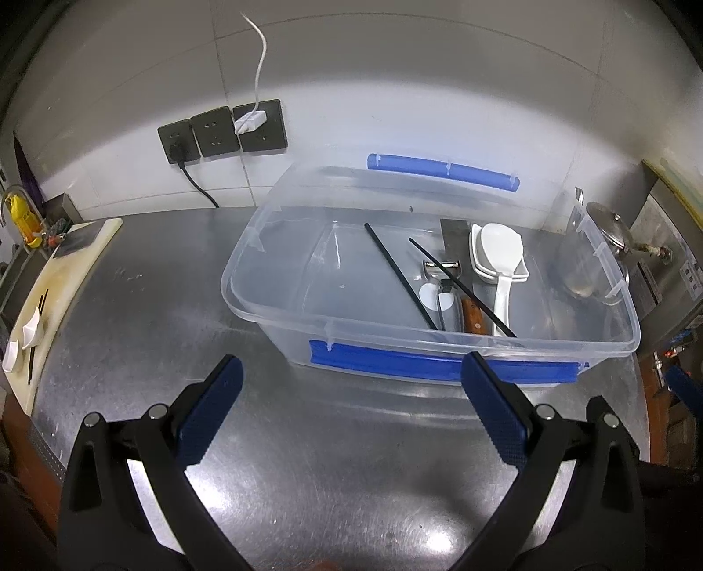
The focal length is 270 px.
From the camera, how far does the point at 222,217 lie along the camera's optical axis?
468mm

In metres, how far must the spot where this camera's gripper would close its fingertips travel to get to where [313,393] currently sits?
0.17

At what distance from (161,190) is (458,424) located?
692mm

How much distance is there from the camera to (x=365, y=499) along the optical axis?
0.20 meters

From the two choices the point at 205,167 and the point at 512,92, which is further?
the point at 205,167

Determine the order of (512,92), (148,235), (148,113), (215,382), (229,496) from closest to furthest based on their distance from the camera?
(215,382), (229,496), (512,92), (148,113), (148,235)

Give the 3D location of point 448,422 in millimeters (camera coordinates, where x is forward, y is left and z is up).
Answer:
(250, -106, -149)

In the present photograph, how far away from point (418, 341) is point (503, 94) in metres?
0.37

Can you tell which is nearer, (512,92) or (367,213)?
(512,92)

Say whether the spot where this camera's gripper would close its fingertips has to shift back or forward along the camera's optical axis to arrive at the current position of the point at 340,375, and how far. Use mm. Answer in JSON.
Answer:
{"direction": "forward", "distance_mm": 159}

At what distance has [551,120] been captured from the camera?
275 mm

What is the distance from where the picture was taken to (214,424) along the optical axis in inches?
3.17

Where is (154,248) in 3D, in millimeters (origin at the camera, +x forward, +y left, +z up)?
(431, 385, 70)

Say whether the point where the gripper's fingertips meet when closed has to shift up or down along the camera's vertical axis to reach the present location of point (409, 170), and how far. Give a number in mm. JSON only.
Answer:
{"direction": "up", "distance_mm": 207}

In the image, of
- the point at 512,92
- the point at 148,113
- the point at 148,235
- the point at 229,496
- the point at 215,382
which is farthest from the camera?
the point at 148,235

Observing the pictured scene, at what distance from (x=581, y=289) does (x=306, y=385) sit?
437 mm

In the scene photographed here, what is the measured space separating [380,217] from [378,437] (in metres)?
0.34

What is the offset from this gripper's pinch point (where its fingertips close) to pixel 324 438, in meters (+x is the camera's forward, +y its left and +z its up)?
(0.115, 0.026, -0.124)

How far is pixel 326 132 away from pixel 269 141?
9.4 cm

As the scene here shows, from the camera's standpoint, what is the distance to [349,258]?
0.40 metres

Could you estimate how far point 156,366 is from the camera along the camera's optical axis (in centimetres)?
28.8

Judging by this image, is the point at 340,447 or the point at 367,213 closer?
the point at 340,447

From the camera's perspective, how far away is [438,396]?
26.9 cm

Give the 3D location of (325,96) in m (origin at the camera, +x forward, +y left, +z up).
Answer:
(0.323, 0.036, 0.271)

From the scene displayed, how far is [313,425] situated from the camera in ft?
0.83

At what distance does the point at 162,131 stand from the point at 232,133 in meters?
0.16

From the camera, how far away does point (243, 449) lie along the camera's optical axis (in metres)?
0.23
